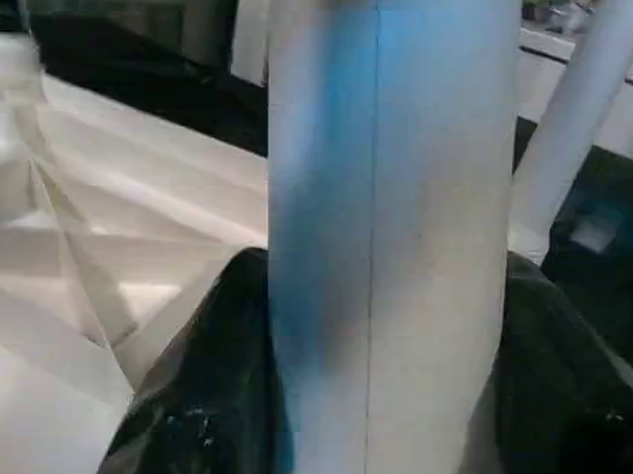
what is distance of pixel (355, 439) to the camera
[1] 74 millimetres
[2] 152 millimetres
[1] 74 millimetres
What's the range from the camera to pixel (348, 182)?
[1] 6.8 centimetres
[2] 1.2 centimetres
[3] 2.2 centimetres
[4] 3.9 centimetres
[1] 6.8 centimetres
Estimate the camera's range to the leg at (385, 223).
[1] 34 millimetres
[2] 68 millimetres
[2] 68 millimetres
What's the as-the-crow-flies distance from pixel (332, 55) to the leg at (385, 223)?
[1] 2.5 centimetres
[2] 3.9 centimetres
[1] 2.5 centimetres
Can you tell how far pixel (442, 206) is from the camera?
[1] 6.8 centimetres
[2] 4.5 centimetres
[1] 6.8 centimetres
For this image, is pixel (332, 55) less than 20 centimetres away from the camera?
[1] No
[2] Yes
[2] Yes
